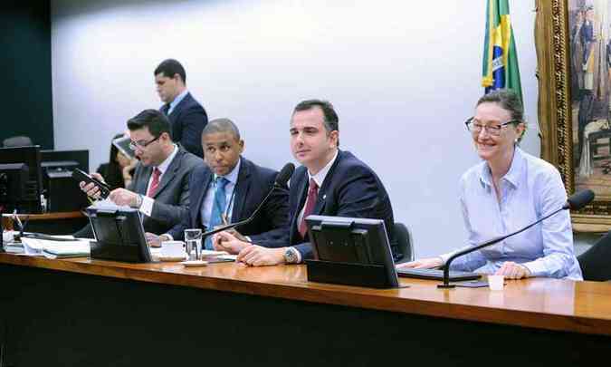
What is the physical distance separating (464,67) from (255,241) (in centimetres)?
201

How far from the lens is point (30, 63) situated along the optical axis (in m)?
8.50

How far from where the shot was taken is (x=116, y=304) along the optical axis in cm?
364

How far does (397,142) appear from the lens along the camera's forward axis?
5.94m

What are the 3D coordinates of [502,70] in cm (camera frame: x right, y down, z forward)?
(105, -60, 495)

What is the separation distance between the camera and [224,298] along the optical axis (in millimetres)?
3152

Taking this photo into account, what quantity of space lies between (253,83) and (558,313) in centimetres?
487

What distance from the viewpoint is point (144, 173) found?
5.12 meters

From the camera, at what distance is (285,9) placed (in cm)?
659

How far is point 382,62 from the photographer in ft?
19.6

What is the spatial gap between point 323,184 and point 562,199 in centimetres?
95

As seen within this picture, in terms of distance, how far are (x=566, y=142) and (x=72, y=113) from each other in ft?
16.6

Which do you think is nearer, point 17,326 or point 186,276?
point 186,276

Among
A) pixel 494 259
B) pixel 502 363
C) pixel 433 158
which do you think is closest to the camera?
pixel 502 363

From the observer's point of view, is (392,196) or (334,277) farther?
(392,196)

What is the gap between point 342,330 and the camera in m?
2.74

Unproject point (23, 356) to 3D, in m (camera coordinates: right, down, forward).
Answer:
(-1.26, 0.77, 4.14)

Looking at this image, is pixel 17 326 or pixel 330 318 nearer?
pixel 330 318

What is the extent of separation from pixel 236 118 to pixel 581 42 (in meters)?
2.87

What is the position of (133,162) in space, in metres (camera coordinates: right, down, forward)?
(-1.27, -0.15, 6.87)

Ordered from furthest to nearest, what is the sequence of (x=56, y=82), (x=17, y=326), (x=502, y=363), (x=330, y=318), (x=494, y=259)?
(x=56, y=82), (x=17, y=326), (x=494, y=259), (x=330, y=318), (x=502, y=363)

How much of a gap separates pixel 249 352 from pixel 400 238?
105 cm

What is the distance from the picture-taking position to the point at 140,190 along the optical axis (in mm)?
5062
